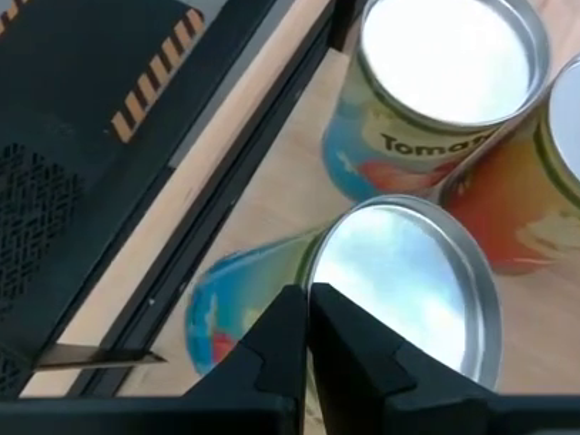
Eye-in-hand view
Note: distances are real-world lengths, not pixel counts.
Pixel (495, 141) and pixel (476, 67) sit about 4.8 centimeters from each other.
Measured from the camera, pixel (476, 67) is 16.3 centimeters away.
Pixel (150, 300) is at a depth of 24.2 centimeters.
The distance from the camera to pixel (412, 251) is 13.8 centimeters.
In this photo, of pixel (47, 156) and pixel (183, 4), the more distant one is pixel (183, 4).
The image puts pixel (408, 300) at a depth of 13.4 centimeters.
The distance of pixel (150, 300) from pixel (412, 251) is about 15.6 centimeters.
